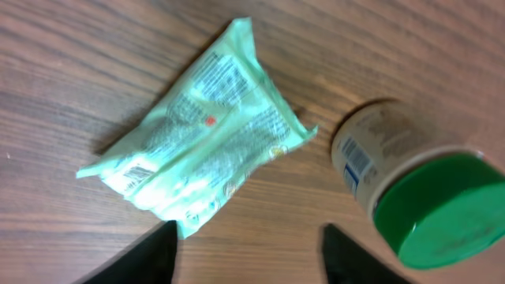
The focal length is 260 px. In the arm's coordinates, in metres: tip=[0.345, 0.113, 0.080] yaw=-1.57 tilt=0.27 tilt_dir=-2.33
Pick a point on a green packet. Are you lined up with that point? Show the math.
Green packet: at (222, 125)
Going straight down, the gripper lands at: (228, 140)
Offset right in the image ≈ -0.003 m
Offset up in the image ≈ 0.009 m
Image right, in the arm's axes = (cos(yaw), sin(yaw)) = (cos(-1.57), sin(-1.57)) = (0.001, -1.000)
Image up, in the arm's axes = (-sin(yaw), cos(yaw)) = (1.000, 0.001)
Move = offset right × image right + offset up × image up = -0.003 × (0.001, -1.000) + 0.009 × (1.000, 0.001) = (0.009, 0.003) m
Target = tip + move = (0.345, 0.113) + (0.009, 0.003) = (0.354, 0.116) m
Length of the move = √(0.009² + 0.003²) = 0.009 m
Lined up (within 0.02 m)? 0.009 < 0.02, so yes
